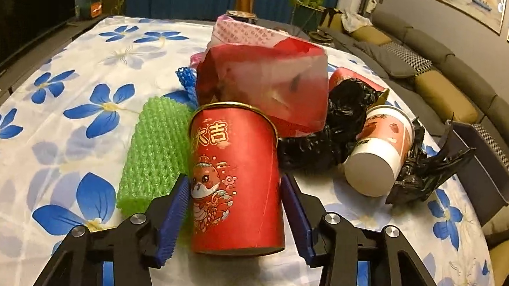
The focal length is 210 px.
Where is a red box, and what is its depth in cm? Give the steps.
Location: (266, 85)
Opposite edges: (195, 90), (327, 86)
Size in the image = √((327 - 195)² + (90 - 86)²) = 132 px
Real size ≈ 8.8 cm
Depth = focal length × real size / size in the image = 210 × 8.8 / 132 = 14.0 cm
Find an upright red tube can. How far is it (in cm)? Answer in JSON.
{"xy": [234, 179], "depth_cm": 10.5}
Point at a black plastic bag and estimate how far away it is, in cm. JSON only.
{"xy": [336, 127], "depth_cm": 17.3}
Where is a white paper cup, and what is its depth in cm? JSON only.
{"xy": [378, 155], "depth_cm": 14.6}
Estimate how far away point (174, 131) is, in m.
0.161
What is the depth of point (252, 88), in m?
0.134
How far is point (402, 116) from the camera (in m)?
0.175
